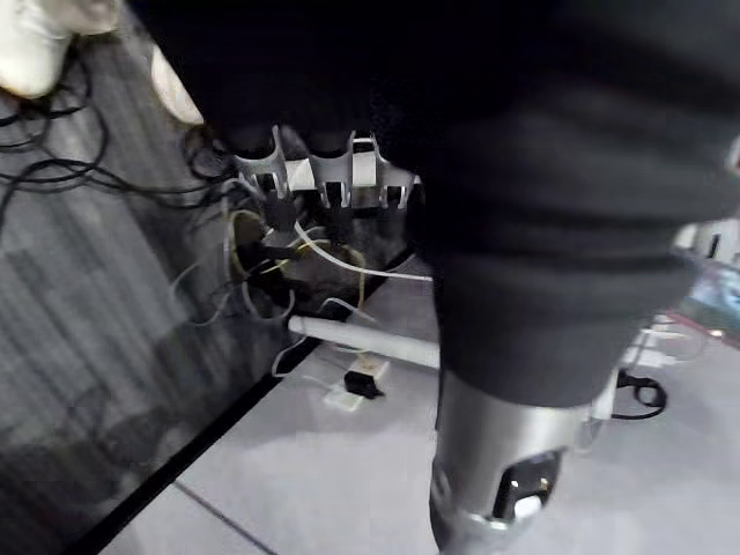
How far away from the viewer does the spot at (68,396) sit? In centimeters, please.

56.6

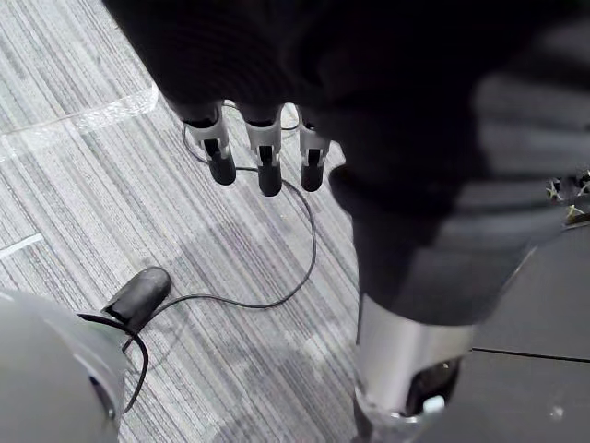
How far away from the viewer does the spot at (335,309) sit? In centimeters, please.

69.4

